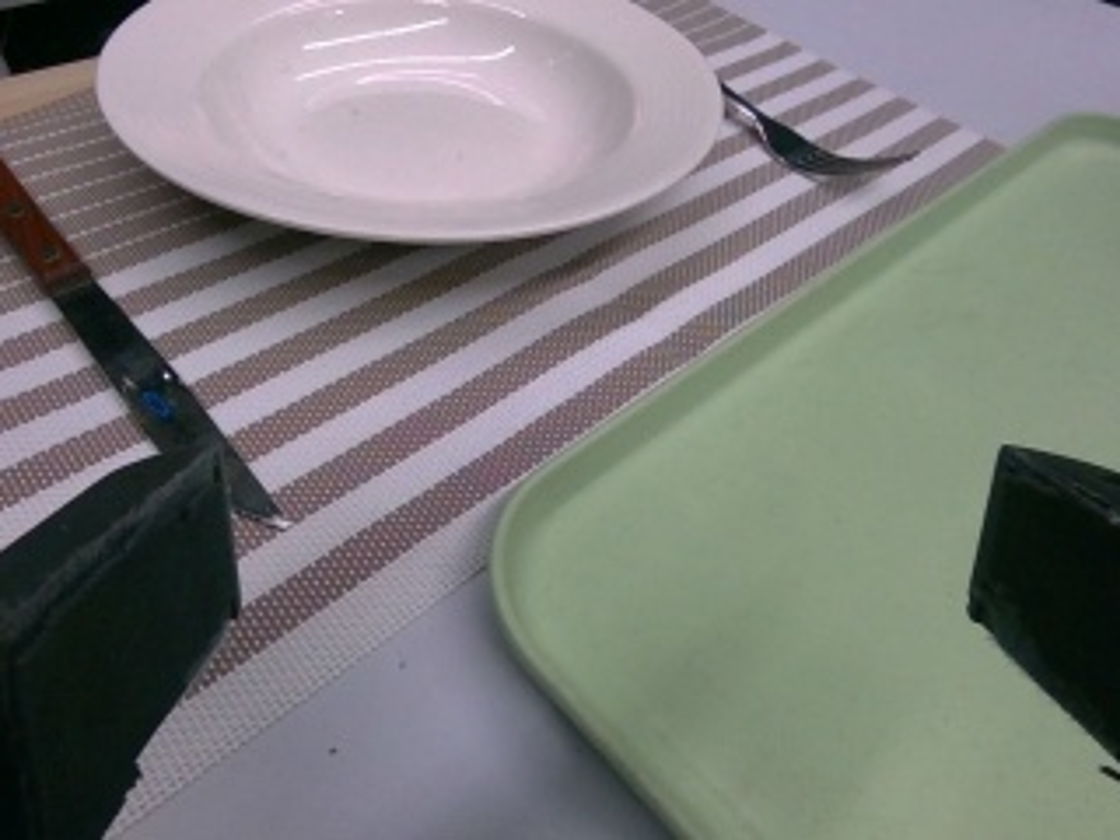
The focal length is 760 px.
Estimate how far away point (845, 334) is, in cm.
24.0
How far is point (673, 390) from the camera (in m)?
0.203
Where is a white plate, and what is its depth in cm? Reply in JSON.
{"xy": [397, 120], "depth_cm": 28.8}
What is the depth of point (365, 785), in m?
0.145
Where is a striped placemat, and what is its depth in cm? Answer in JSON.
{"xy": [397, 369], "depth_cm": 21.6}
